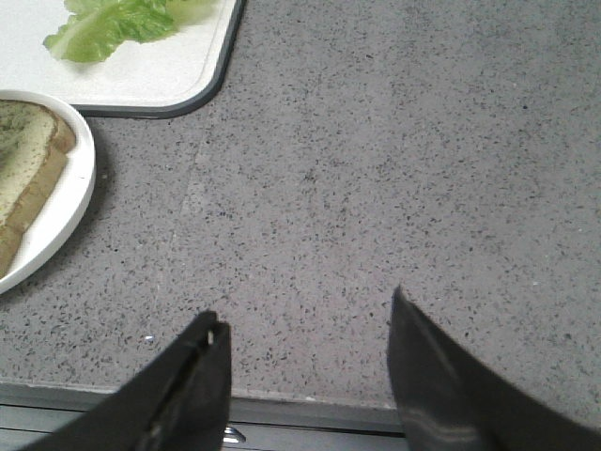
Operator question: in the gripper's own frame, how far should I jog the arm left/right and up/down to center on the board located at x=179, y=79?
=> 10.0 cm left / 4.2 cm up.
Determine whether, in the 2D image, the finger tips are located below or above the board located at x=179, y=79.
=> Below.
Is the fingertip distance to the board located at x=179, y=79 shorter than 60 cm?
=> Yes.
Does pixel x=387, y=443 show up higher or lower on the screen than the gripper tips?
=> Lower.
